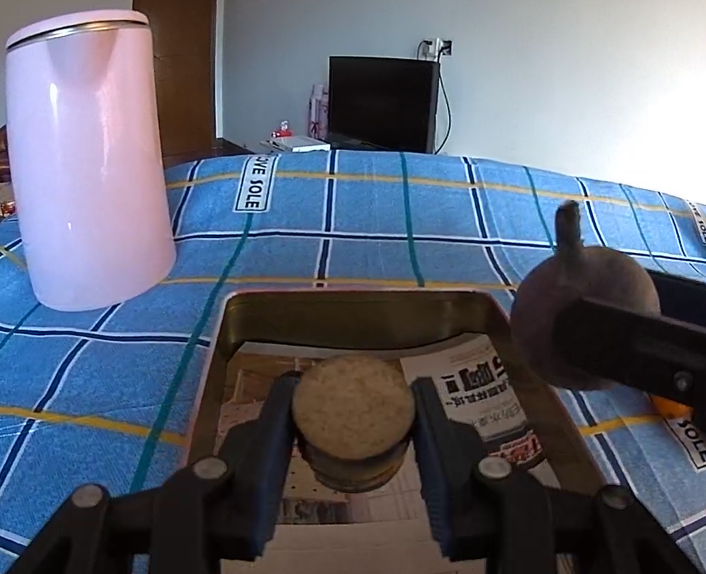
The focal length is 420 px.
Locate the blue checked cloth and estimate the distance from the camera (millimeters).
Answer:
(365,228), 398 millimeters

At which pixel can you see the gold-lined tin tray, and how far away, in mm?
(358, 304), 230 mm

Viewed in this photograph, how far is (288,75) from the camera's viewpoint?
274.4 centimetres

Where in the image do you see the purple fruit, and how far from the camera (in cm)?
[575, 289], 10.4 cm

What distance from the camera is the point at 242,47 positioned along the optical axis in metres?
3.278

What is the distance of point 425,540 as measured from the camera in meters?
0.145

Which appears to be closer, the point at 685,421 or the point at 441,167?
the point at 685,421

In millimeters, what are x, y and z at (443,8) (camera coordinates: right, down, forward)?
(399, -1226, 1504)

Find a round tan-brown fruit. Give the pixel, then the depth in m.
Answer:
[353,415], 0.104 m

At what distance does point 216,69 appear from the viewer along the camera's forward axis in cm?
381.9

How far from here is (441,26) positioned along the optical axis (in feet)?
5.089

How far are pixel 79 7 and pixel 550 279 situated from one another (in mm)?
4427

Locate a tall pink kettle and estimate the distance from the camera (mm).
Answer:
(90,160), 233 mm

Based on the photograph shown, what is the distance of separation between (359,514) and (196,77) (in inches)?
178.90

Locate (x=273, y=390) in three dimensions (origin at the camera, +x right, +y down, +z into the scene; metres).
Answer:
(-0.022, 0.028, 0.110)

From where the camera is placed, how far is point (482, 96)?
1510 millimetres

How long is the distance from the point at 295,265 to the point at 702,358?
0.304 metres

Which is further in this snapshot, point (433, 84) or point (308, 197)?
point (433, 84)

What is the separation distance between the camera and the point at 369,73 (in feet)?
5.798

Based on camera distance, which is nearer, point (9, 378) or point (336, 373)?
point (336, 373)

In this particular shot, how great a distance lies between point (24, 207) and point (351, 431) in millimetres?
290

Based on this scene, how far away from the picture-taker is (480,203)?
1.396 ft
